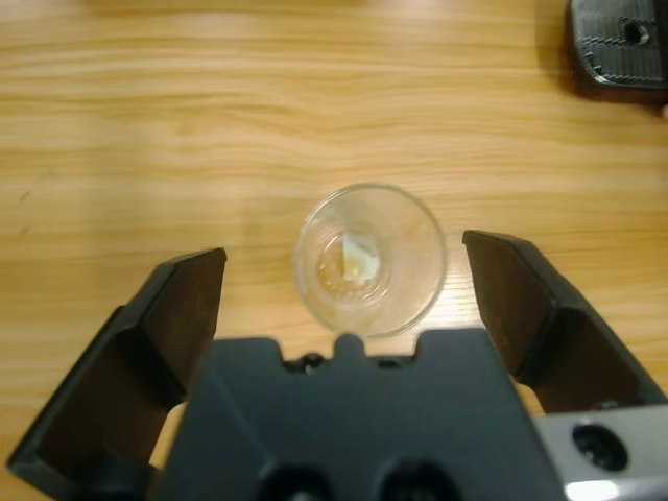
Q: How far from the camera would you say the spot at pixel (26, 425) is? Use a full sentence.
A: The depth of the spot at pixel (26, 425) is 20.0 centimetres.
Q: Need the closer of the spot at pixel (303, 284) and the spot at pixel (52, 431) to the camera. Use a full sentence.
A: Looking at the spot at pixel (303, 284) and the spot at pixel (52, 431), the camera sits closer to the spot at pixel (52, 431).
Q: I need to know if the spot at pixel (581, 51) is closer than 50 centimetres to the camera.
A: yes
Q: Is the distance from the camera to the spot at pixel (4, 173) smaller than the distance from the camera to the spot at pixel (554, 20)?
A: yes
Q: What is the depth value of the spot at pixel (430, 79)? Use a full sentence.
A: In camera coordinates, the spot at pixel (430, 79) has a depth of 22.6 centimetres.
